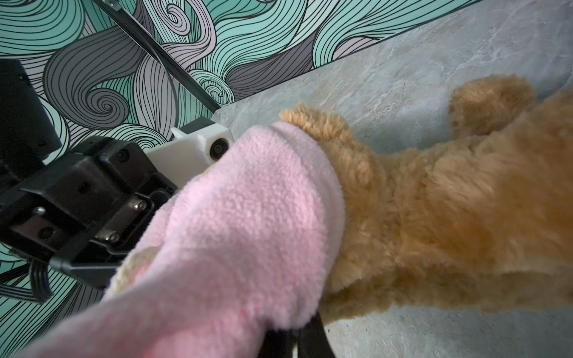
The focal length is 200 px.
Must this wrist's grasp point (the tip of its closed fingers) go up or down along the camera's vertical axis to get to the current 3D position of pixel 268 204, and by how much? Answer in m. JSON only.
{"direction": "up", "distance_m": 0.041}

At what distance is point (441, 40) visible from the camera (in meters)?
0.307

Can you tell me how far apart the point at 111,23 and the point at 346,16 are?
0.643 m

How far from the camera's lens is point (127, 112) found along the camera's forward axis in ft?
1.937

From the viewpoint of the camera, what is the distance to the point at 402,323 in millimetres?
170

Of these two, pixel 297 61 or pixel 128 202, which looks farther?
pixel 297 61

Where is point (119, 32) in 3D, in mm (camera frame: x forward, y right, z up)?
(577, -503, 385)

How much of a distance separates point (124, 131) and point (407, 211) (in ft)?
2.453

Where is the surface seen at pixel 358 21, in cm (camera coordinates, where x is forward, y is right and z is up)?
(41.5, 13.0, 29.8)

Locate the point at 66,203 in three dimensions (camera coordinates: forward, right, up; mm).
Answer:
(103, -117, -13)

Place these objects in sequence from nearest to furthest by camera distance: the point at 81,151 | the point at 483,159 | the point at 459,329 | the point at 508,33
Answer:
1. the point at 483,159
2. the point at 81,151
3. the point at 459,329
4. the point at 508,33

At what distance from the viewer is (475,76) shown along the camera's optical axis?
24.6cm

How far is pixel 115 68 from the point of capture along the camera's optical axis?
1.871 feet

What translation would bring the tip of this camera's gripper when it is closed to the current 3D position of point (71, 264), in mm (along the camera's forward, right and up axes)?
(4, -109, 10)

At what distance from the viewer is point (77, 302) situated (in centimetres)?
50.1

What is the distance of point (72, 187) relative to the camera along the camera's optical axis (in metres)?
0.104

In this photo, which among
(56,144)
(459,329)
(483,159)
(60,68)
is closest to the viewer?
(483,159)

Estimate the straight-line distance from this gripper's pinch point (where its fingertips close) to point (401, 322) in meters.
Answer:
0.136

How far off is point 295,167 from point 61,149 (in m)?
0.704

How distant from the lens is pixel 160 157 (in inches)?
6.34

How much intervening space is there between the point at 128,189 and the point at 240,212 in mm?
104

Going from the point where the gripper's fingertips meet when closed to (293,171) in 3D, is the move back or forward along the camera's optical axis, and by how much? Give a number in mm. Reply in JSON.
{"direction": "back", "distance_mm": 20}

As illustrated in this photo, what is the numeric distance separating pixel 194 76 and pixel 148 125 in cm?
22.0

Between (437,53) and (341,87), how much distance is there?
150 millimetres

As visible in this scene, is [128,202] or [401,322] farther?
[401,322]

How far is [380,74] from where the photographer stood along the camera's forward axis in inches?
13.55

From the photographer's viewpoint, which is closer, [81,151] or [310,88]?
[81,151]
